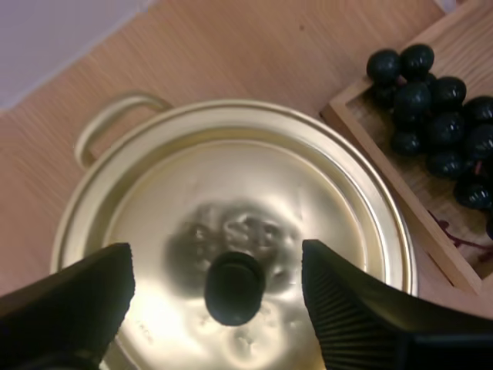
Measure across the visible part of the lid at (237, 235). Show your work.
Real size ≈ 16.8 cm
Edges: (58, 235), (407, 235)
Size in pixels = 407 − 58 = 349 px
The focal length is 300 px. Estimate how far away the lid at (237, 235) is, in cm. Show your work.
Distance = focal length × real size / size in pixels = 300 × 16.8 / 349 = 14.4 cm
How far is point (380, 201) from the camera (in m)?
0.146
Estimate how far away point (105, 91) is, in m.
0.228
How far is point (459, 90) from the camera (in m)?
0.179
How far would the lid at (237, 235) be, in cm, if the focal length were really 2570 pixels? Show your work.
Distance = focal length × real size / size in pixels = 2570 × 16.8 / 349 = 123.7 cm
